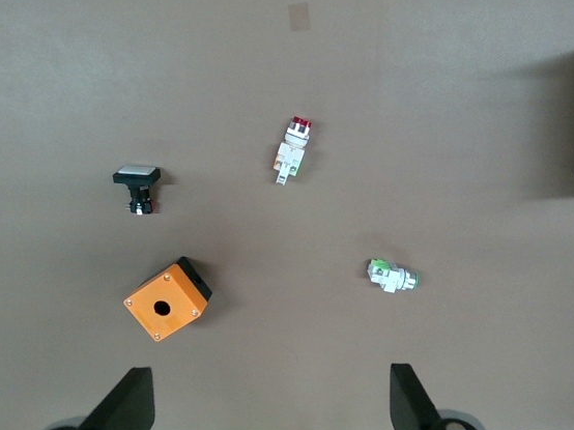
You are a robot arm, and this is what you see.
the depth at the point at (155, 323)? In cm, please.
52.7 centimetres.
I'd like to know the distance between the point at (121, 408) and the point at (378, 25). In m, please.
0.479 metres.
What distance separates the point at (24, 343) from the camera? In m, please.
0.624 metres.
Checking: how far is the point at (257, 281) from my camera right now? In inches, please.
22.5 inches.
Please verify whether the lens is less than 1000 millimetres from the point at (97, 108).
Yes.
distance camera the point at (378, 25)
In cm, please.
47.4 centimetres.
